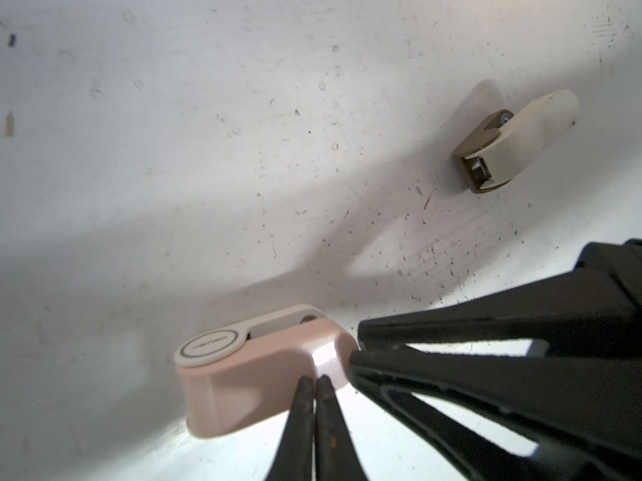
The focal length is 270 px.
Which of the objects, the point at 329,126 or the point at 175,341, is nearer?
the point at 175,341

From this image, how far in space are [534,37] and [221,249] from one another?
0.891 feet

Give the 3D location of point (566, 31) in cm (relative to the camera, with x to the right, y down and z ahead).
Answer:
(20.4, -16.3, 22.8)

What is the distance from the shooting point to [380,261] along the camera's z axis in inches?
5.92

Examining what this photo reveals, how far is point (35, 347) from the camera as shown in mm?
92

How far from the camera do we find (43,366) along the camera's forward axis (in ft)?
0.304

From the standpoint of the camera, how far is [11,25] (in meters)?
0.088

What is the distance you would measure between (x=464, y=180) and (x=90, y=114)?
0.194m

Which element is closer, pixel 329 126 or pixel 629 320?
pixel 629 320

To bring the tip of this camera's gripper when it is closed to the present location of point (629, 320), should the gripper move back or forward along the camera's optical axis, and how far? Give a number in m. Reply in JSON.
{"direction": "back", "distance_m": 0.018}

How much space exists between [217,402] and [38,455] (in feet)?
0.219

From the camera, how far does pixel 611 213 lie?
0.257 meters

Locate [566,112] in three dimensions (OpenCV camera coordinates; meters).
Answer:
(0.138, -0.068, 0.155)

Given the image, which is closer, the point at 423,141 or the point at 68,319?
the point at 68,319

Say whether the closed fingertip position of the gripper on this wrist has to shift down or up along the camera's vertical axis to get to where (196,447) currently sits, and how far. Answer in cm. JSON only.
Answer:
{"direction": "down", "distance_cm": 3.2}

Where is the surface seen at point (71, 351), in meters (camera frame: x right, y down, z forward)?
(-0.090, 0.037, 0.096)

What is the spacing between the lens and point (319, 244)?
135mm

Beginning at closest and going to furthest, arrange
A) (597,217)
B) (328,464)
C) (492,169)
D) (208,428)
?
1. (328,464)
2. (208,428)
3. (492,169)
4. (597,217)

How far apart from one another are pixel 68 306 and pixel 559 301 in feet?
0.538

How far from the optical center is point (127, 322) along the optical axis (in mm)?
103

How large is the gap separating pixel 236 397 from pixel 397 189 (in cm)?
12.3

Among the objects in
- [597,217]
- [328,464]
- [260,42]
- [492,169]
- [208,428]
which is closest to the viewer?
[328,464]

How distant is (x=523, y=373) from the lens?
0.072m

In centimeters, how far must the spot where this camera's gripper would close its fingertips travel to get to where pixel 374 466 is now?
9.3

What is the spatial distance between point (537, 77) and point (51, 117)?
0.975 ft

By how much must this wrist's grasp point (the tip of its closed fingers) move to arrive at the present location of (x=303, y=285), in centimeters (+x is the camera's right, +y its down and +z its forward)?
(-0.5, -2.9, 3.6)

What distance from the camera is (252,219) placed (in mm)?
121
